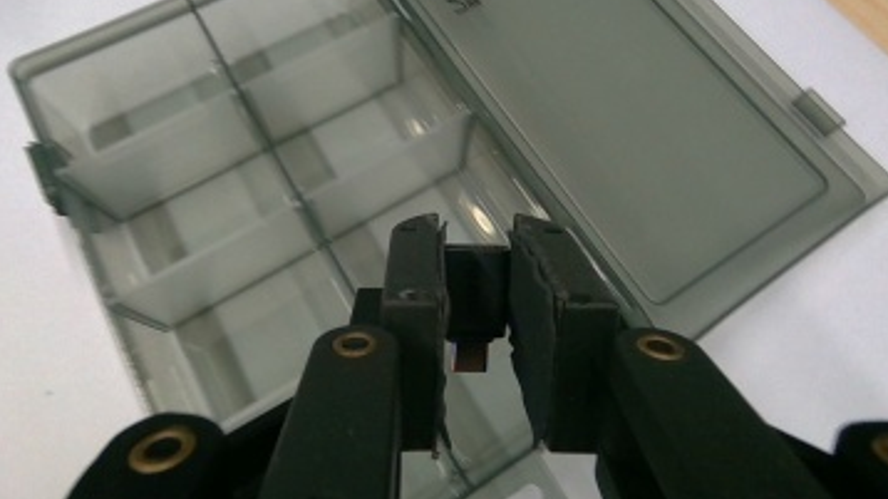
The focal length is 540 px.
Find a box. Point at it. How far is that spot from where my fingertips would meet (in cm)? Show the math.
Where the fingertips would meet: pixel (463, 249), depth ≈ 11.2 cm
Box: pixel (482, 73), depth ≈ 23.0 cm
Ahead = object depth - fingertip depth = 23.0 - 11.2 = 11.8 cm
Right of the fingertips ≈ 1.7 cm
Down from the fingertips ≈ -6.8 cm
Straight-line distance = sqrt(ahead^2 + right^2 + down^2) = sqrt(11.8^2 + 1.7^2 + (-6.8)^2) = 13.7 cm
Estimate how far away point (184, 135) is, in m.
0.19
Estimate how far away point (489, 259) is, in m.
0.08
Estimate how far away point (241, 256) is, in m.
0.18
